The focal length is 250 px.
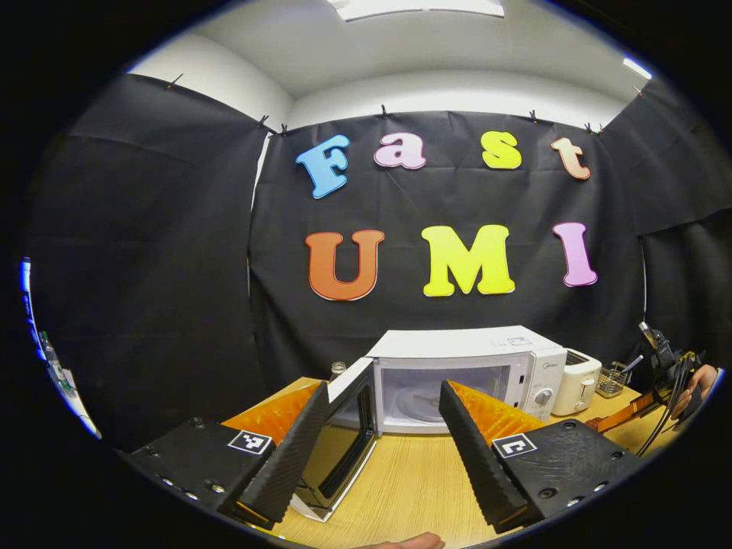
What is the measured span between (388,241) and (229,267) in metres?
0.621

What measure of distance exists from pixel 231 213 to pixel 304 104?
4.537 ft

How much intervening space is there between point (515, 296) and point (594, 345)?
0.438 meters

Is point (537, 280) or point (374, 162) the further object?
point (374, 162)

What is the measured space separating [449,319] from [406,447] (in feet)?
1.740

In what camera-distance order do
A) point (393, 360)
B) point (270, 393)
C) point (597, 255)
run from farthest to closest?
point (270, 393) → point (597, 255) → point (393, 360)

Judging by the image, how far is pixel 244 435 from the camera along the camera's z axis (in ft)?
0.218

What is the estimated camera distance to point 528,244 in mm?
755

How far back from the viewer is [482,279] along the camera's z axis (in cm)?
79.5

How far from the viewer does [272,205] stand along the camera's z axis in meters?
0.958

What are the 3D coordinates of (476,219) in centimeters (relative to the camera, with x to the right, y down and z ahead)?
(40.9, -24.0, 82.8)

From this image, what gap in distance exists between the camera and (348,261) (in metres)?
0.898

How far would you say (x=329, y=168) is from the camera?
959 mm

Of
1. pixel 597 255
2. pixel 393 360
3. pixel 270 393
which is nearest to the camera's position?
pixel 393 360

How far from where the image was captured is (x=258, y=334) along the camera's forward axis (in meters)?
0.910

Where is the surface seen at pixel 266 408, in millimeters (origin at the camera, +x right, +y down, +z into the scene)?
(-53, 76, 100)

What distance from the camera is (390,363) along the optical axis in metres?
0.407

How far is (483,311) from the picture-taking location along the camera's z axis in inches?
30.80

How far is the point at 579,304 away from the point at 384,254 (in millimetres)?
786

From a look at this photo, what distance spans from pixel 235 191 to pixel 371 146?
2.043ft

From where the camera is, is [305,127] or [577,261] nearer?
[577,261]

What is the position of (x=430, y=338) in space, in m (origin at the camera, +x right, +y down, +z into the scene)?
(0.149, 0.173, 0.541)
